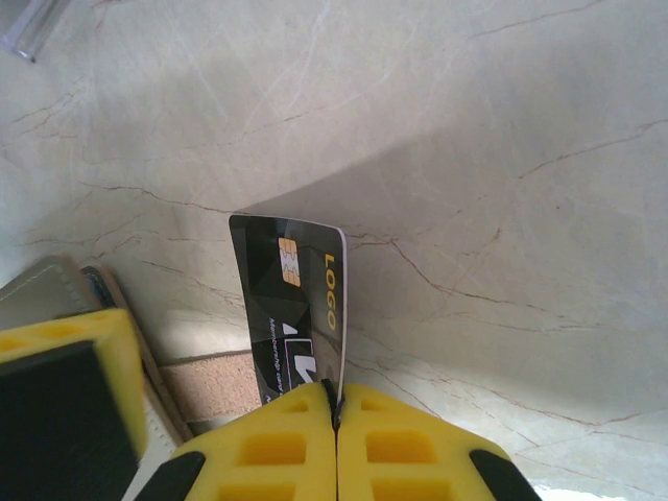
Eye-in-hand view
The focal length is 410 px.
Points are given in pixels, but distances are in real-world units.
The spot at [194, 30] to the spot at [487, 161], how far? A rough figure will do.
approx. 0.08 m
The spot at [179, 400] to the spot at [538, 69], how far? A rough figure will do.
approx. 0.15 m
The spot at [427, 66] to the spot at [101, 314], how far? A rough figure will do.
approx. 0.10 m
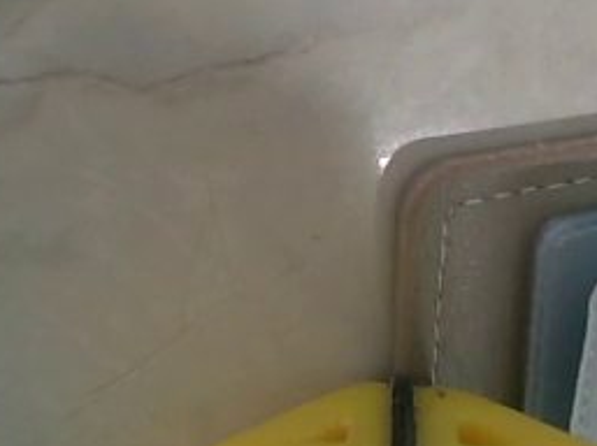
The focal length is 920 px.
The spot at [391, 235] to the spot at [3, 91], how far? A rough figure will do.
approx. 0.04 m
The spot at [152, 391] to the spot at [293, 87], how far? A rough figure will do.
approx. 0.03 m
